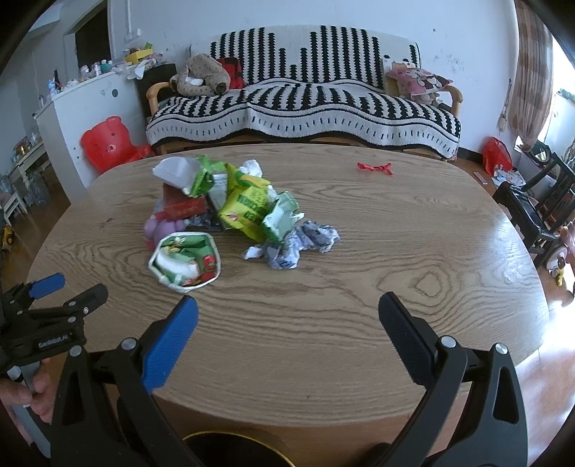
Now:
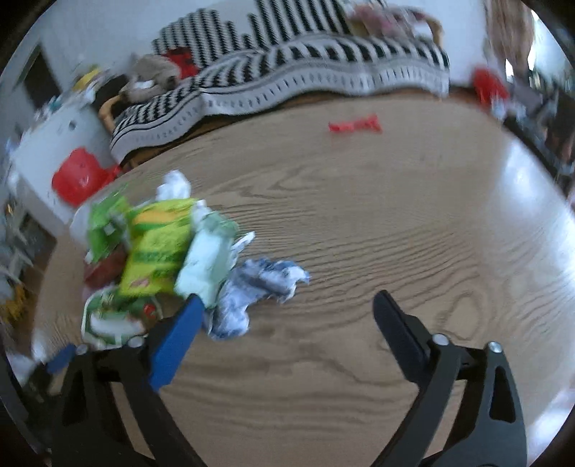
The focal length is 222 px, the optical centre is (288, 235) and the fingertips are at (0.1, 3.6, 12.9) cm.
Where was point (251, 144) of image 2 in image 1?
[300, 162]
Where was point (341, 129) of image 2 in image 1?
[365, 168]
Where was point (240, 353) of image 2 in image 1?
[288, 280]
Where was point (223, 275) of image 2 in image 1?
[289, 228]
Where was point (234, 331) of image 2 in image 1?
[290, 262]
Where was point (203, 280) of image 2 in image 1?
[275, 228]
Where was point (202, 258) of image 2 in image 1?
[273, 217]
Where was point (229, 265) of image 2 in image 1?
[291, 225]
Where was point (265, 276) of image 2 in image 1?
[319, 230]
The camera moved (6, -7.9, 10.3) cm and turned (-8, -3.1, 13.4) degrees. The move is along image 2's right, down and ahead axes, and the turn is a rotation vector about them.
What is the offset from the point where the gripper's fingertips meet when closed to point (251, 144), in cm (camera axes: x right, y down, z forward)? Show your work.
In image 1: (300, 162)
Lens distortion: small
Corrected for the turn = (300, 162) rotated by (8, 3.1, -13.4) degrees = (291, 123)
Disparity in x = 291 - 251 = 40 px
Pixels from centre = 291 - 288 = 3 px
Depth = (focal length × move right - pixels from centre × move ahead) / disparity = (222 × 6 - 3 × 10.3) / 40 = (1332 - 30.9) / 40 = 1301.1 / 40 = 32.5 cm
Right of the camera ≈ -5.9 cm
Down from the camera ≈ -14.2 cm
From the fingertips = (right, down, depth) - fingertips = (-5.9, -14.2, 32.5) - (0.1, 3.6, 12.9) = (-6.0, -17.8, 19.6) cm
Between the fingers? no
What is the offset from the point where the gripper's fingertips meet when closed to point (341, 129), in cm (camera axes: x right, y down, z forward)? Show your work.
In image 1: (365, 168)
Lens distortion: noticeable, but triangulation still works here
Corrected for the turn = (365, 168) rotated by (8, 3.1, -13.4) degrees = (361, 112)
Disparity in x = 361 - 341 = 20 px
Pixels from centre = 361 - 288 = 73 px
Depth = (focal length × move right - pixels from centre × move ahead) / disparity = (222 × 6 - 73 × 10.3) / 20 = (1332 - 751.9) / 20 = 580.1 / 20 = 29.0 cm
Right of the camera ≈ 7.6 cm
Down from the camera ≈ -15.5 cm
From the fingertips = (right, down, depth) - fingertips = (7.6, -15.5, 29.0) - (0.1, 3.6, 12.9) = (7.5, -19.1, 16.1) cm
Between the fingers? no
